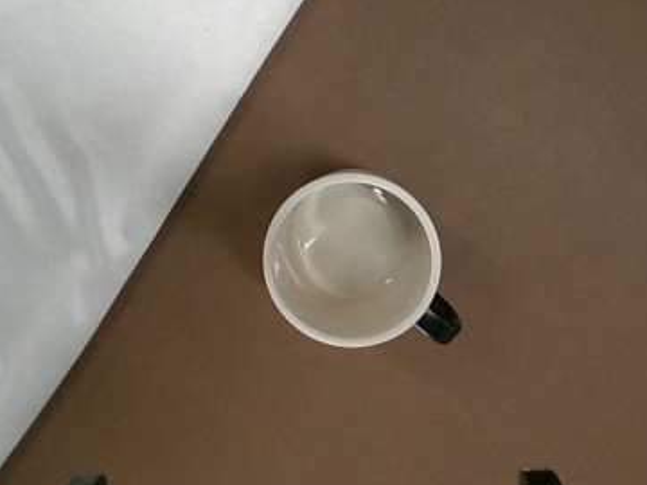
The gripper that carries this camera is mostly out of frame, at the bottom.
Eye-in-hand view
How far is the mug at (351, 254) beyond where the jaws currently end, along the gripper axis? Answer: 11.5 inches
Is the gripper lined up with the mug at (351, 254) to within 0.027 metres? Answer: yes
